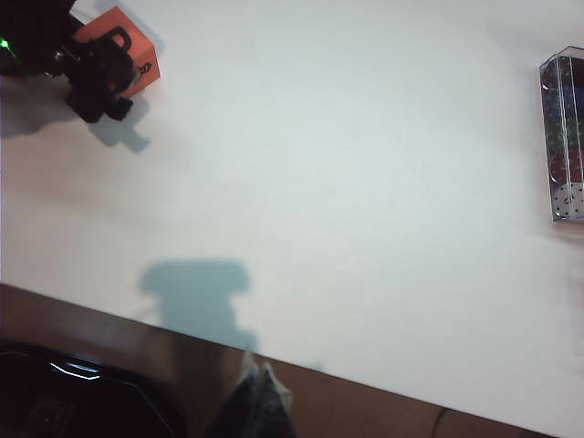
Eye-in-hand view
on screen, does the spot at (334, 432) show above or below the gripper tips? The spot at (334, 432) appears below the gripper tips in the shot.
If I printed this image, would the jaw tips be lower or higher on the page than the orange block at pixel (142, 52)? In the image, the jaw tips appear lower than the orange block at pixel (142, 52).
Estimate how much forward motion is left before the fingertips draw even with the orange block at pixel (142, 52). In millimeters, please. I'd say 325 mm.
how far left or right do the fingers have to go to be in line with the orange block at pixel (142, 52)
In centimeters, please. Approximately 13.4 cm to the left.
